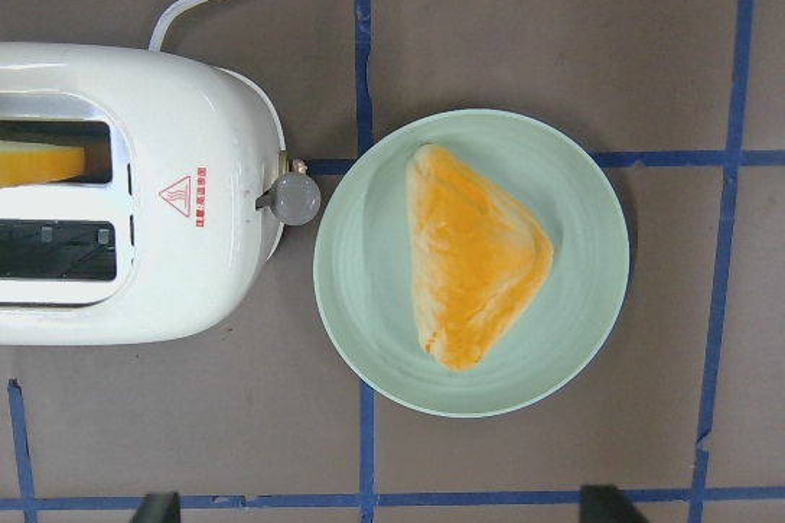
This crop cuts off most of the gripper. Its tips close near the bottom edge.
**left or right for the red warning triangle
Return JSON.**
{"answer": "left"}

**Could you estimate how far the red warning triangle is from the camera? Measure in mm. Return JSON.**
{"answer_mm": 280}

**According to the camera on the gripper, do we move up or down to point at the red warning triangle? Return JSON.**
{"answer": "up"}

